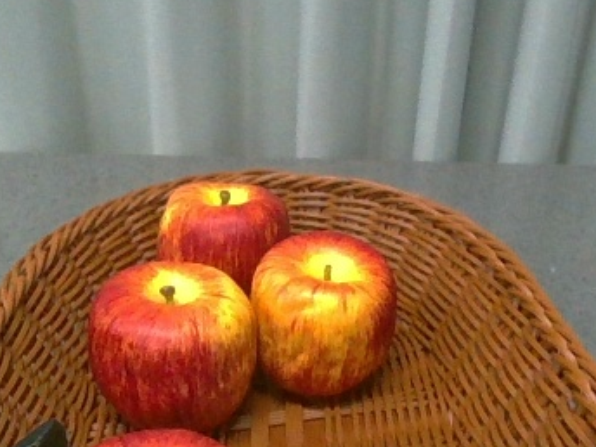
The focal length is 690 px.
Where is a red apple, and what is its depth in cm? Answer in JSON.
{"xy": [323, 288], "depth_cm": 29.2}
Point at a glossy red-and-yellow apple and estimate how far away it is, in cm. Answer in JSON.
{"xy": [172, 323], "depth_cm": 26.5}
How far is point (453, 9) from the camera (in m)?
0.572
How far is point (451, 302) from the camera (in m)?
0.344
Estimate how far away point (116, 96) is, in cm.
64.3
